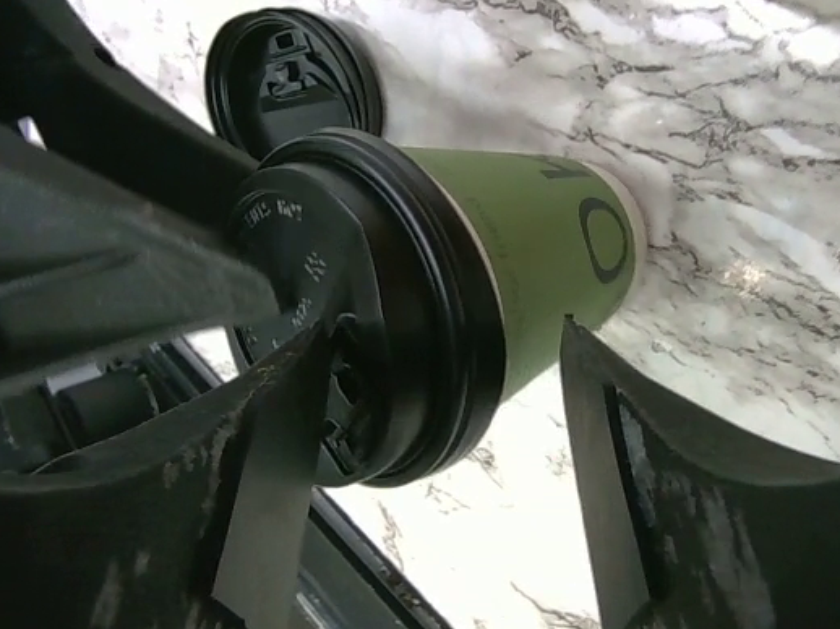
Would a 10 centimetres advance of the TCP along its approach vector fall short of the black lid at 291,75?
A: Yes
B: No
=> A: Yes
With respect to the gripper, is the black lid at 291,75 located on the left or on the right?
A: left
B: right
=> A: left
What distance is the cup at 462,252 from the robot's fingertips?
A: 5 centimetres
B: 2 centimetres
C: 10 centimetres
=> B: 2 centimetres
